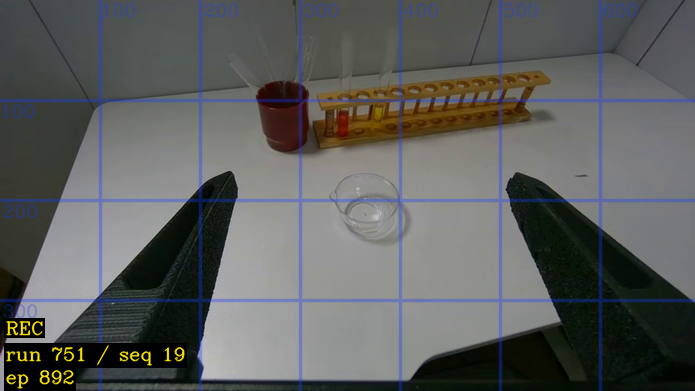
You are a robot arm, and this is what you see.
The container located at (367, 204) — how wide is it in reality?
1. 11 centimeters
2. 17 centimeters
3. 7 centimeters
1.
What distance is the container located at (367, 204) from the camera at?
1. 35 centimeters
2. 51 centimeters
2.
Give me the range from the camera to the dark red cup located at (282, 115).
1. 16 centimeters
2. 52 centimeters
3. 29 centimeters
2.
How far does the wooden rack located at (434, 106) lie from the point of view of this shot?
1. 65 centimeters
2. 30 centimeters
1.
